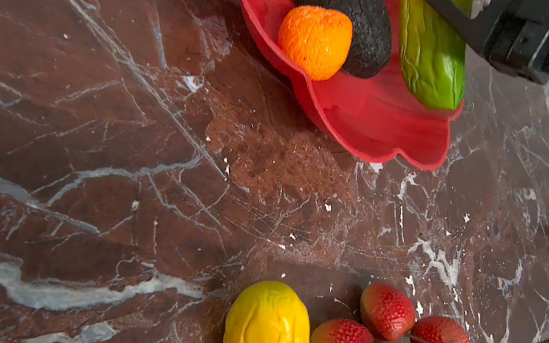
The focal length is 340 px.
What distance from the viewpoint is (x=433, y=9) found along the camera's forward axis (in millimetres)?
261

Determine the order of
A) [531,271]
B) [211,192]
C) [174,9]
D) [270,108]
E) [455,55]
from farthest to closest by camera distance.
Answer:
[531,271] > [455,55] > [270,108] > [174,9] > [211,192]

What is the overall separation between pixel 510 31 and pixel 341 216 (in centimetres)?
15.0

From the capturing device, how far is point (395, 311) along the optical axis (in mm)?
220

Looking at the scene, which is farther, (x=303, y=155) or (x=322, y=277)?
(x=303, y=155)

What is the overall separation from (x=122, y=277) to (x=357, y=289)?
16.7 centimetres

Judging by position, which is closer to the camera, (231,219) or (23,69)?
(23,69)

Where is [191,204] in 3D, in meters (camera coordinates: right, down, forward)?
(-0.047, 0.018, 0.189)

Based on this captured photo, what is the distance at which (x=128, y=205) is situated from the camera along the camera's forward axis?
16.9 cm

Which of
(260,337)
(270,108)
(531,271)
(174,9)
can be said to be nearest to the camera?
(260,337)

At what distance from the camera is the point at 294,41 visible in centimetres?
23.1

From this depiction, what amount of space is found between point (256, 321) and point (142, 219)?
2.96 inches

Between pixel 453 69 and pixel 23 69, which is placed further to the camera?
pixel 453 69

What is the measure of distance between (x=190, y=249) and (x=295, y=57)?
134 millimetres

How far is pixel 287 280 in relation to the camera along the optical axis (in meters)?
0.214

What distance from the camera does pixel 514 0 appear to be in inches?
8.31

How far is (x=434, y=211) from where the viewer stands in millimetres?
344

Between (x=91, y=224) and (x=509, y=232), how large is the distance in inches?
19.42

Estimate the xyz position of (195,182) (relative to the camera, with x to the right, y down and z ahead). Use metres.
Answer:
(-0.046, 0.007, 0.194)

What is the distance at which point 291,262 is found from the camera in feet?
0.721

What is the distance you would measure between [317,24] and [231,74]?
2.46 inches

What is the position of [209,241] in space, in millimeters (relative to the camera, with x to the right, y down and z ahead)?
(-37, 38, 189)

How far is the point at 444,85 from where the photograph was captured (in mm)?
271
